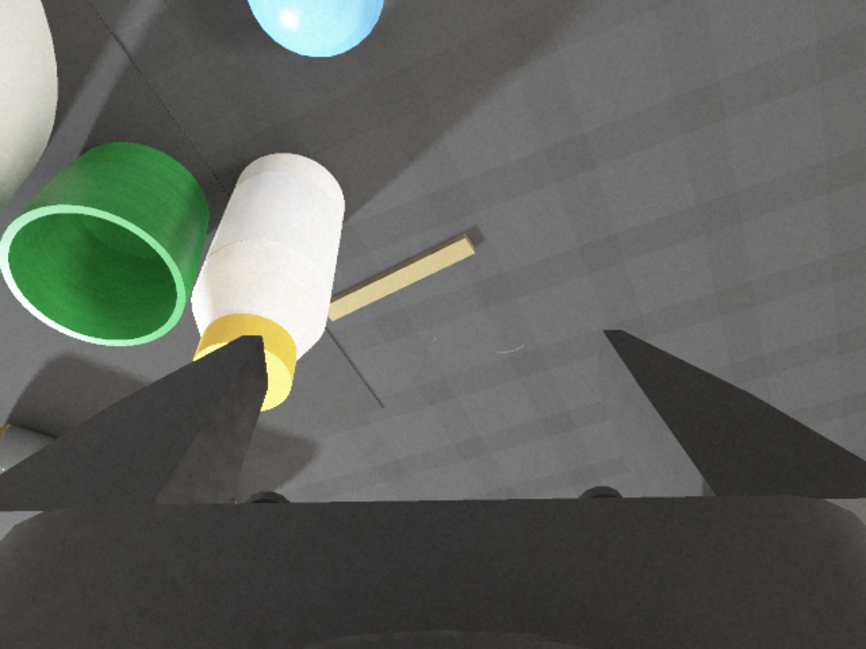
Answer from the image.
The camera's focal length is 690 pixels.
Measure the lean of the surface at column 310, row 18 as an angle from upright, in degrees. 79
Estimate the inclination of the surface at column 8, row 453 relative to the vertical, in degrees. 5
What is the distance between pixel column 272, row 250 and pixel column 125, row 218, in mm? 53
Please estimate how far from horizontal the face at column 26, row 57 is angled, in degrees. 88
